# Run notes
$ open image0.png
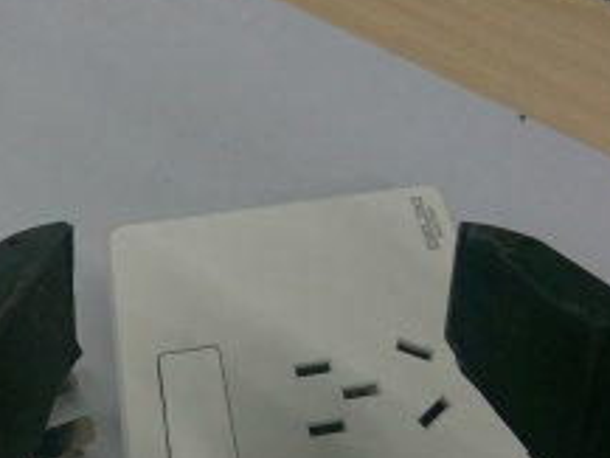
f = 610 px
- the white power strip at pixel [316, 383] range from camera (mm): 133
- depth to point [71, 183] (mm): 174
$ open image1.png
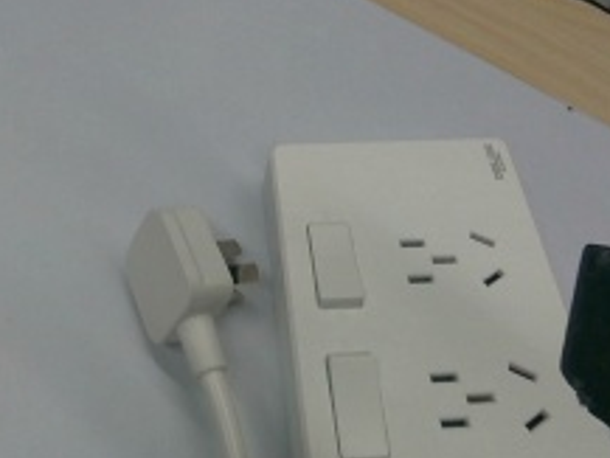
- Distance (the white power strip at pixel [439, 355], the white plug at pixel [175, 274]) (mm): 81
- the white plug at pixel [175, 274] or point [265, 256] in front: white plug at pixel [175, 274]
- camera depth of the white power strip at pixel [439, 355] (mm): 187
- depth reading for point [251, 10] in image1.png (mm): 286
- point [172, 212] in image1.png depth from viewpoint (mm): 187
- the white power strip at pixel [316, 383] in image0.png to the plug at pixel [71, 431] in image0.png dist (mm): 55
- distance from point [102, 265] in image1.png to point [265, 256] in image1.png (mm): 59
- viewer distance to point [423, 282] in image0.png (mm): 148
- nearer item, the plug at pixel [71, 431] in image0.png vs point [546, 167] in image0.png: plug at pixel [71, 431] in image0.png
